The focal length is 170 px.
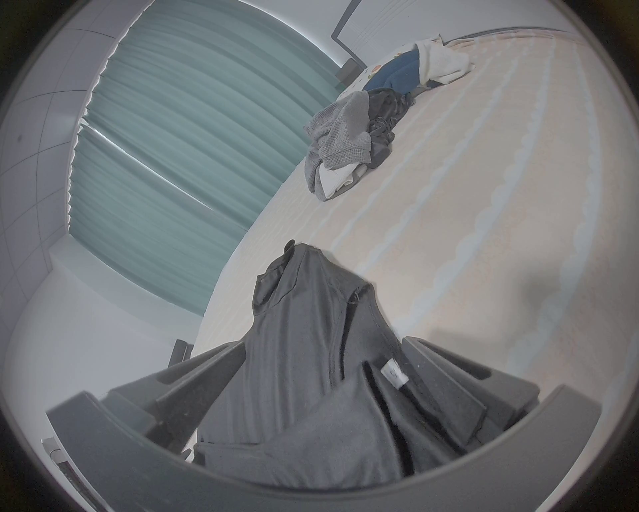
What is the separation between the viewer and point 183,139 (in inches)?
41.39

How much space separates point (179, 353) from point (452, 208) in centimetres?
272.3

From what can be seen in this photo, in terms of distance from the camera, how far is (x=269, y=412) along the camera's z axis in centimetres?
16.7

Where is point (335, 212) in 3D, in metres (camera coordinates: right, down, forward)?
(0.030, -0.078, 0.303)

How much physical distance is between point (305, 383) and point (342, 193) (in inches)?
12.27

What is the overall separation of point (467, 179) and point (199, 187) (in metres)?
1.828

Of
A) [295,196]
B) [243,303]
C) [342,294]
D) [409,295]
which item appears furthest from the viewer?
[295,196]

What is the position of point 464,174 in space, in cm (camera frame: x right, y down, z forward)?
(15.0, -8.4, 13.4)

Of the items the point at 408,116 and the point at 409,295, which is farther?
the point at 408,116

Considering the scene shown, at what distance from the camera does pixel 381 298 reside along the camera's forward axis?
0.153m

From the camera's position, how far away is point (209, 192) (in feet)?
4.543

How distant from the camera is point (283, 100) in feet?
3.621

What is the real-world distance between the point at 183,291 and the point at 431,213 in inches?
104.08

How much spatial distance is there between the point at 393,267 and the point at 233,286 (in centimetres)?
70.4

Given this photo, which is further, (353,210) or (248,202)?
(248,202)

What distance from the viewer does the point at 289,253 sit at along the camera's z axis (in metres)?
0.334

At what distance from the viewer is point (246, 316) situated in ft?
1.285

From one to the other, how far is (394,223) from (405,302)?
0.302 ft

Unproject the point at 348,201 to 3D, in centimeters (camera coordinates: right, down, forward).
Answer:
(5.2, -9.5, 29.0)

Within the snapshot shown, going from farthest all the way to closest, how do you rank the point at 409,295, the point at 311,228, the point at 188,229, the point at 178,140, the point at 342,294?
the point at 188,229 > the point at 178,140 > the point at 311,228 > the point at 342,294 > the point at 409,295

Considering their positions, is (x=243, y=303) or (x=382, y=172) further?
(x=243, y=303)

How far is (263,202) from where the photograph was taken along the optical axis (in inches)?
60.86

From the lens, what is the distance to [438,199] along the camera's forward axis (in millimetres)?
151
